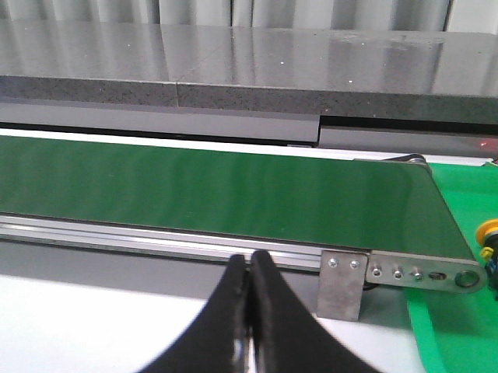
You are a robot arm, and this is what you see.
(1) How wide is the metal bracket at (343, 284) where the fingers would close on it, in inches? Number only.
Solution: 1.3
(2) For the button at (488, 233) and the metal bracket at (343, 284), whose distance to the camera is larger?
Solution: button
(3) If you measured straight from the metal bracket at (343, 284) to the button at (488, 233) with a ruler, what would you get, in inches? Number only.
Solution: 7.0
